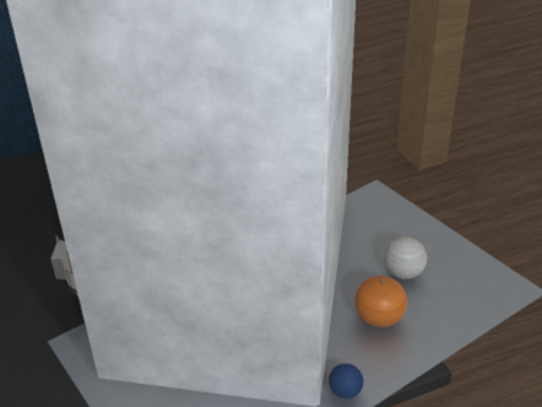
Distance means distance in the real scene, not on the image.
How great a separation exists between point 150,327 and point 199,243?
0.175m

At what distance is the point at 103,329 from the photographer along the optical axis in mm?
999

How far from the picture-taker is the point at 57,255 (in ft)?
3.968

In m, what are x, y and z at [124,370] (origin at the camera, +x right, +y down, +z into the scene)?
(-0.206, 0.235, 1.047)

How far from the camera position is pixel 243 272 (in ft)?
2.932

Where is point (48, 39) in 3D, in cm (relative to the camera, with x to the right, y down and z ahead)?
(-22.3, -16.4, 73.8)

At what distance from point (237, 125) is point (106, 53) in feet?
0.493

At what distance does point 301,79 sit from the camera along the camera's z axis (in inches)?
28.49

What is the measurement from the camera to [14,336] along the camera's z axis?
1134 mm

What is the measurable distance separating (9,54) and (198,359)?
0.750 m

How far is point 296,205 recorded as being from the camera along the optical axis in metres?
0.819

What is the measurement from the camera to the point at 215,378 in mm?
1024

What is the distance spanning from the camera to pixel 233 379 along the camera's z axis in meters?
1.020

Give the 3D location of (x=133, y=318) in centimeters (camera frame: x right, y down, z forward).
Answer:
(-18.1, 15.0, 97.6)

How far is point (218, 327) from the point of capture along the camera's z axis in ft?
3.152
